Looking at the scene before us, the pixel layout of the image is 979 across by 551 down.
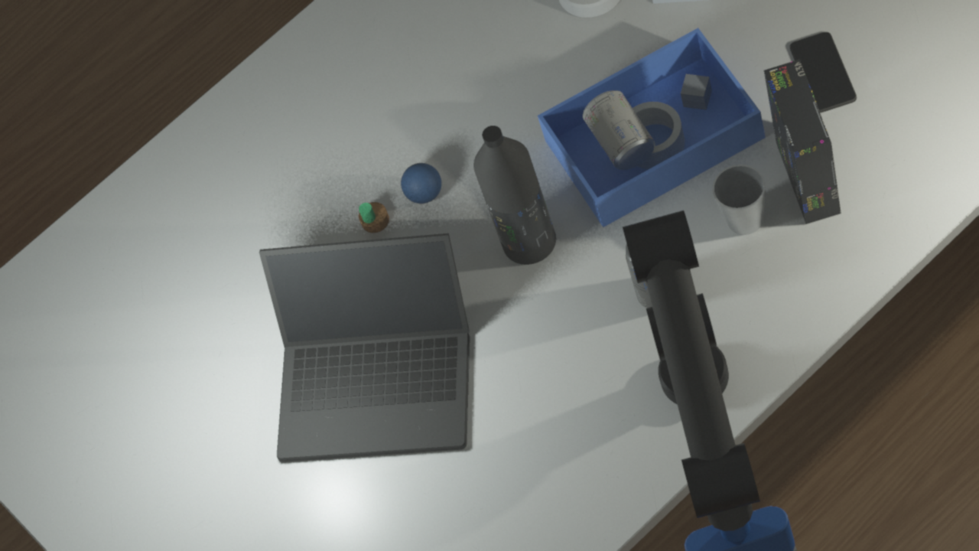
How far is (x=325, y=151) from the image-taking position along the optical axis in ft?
13.324

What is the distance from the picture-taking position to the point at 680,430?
12.037ft

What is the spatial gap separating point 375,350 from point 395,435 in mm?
158

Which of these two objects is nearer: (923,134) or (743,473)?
(743,473)

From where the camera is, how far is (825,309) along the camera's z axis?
3725mm

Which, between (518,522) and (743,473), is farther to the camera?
(518,522)

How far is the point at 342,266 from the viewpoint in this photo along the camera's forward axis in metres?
3.767

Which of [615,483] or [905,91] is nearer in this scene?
[615,483]

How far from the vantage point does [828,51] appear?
3.955 m

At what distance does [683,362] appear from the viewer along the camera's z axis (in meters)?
3.233

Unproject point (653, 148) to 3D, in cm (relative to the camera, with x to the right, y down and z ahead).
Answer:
(25.9, -20.0, 384.4)

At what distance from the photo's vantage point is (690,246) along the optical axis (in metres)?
3.257

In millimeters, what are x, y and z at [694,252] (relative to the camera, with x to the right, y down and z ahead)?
(275, -30, 3260)

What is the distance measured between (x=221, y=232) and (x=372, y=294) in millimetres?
362

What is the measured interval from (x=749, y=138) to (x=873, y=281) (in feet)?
1.061

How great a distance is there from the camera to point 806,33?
13.099 feet

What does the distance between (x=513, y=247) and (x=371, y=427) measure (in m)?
0.362
